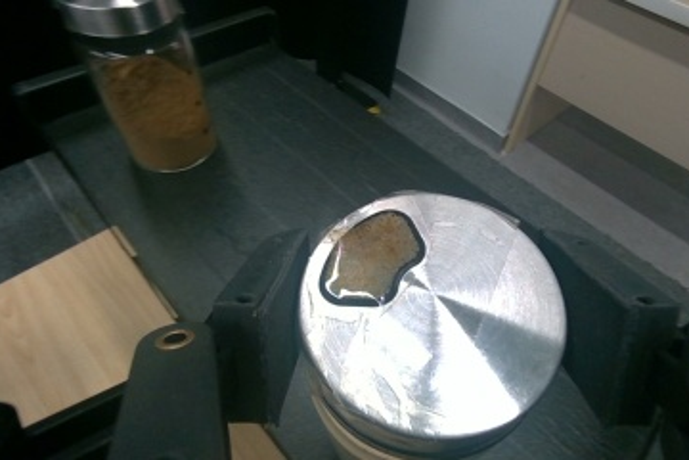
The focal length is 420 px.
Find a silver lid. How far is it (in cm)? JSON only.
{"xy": [435, 359], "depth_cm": 7.8}
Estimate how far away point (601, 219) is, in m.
1.733
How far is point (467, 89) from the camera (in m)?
1.863
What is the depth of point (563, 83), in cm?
152.9
